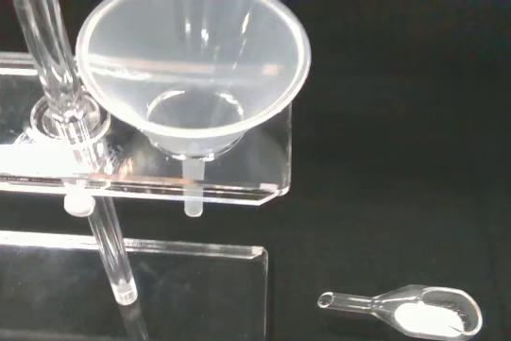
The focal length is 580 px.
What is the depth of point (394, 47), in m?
0.561
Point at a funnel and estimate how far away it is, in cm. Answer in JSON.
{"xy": [193, 71], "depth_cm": 25.8}
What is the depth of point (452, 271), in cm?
42.2
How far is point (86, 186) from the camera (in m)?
0.244
